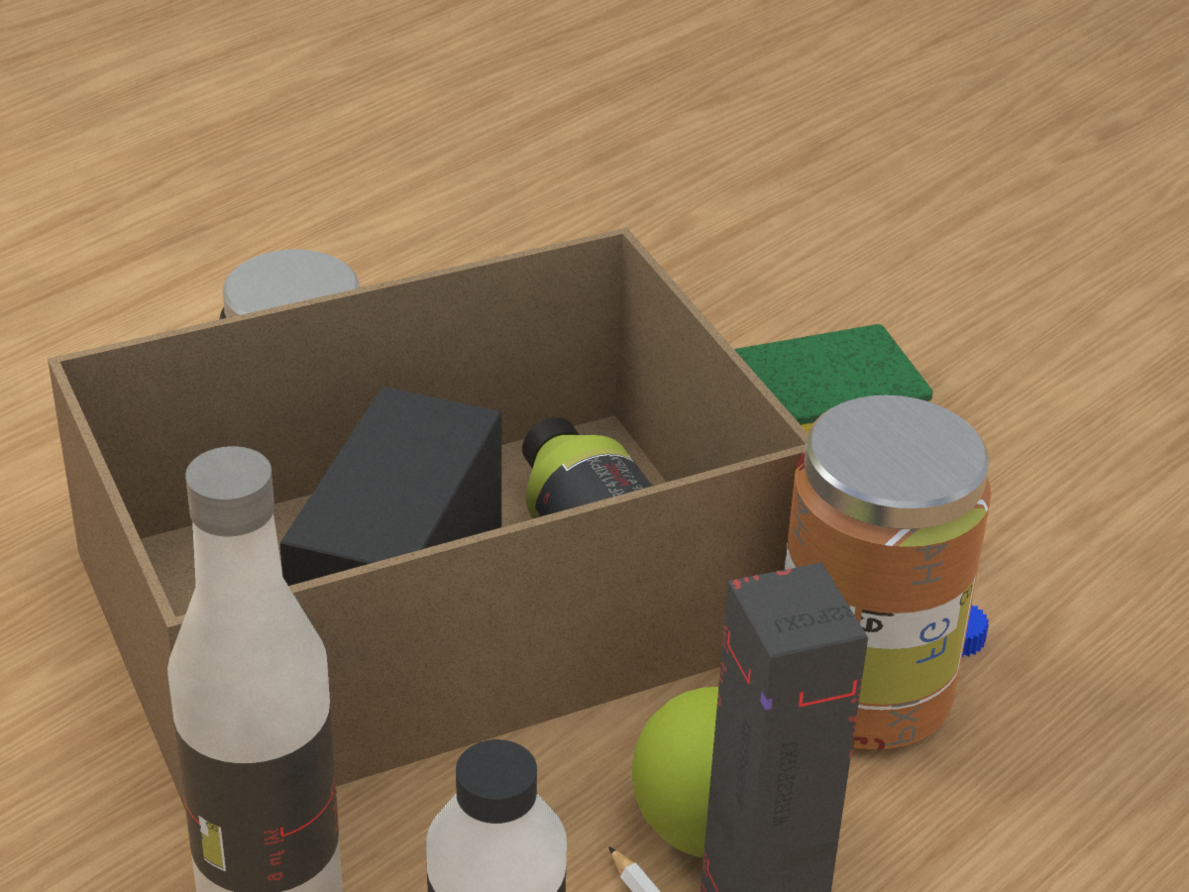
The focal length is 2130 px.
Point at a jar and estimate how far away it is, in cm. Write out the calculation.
Location: (896, 548)
Opposite edges: (786, 556), (974, 587)
Apparent size = √((974 − 786)² + (587 − 556)²) = 191 px
Physical size ≈ 8.3 cm
Distance from the camera = focal length × physical size / apparent size = 2130 × 8.3 / 191 = 92.6 cm
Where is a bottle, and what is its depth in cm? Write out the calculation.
Location: (251, 698)
Opposite edges: (169, 677), (326, 665)
Apparent size = √((326 − 169)² + (677 − 665)²) = 157 px
Physical size ≈ 5.8 cm
Distance from the camera = focal length × physical size / apparent size = 2130 × 5.8 / 157 = 78.7 cm
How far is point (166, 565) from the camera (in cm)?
105.5
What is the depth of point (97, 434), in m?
1.022
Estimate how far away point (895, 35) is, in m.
1.537
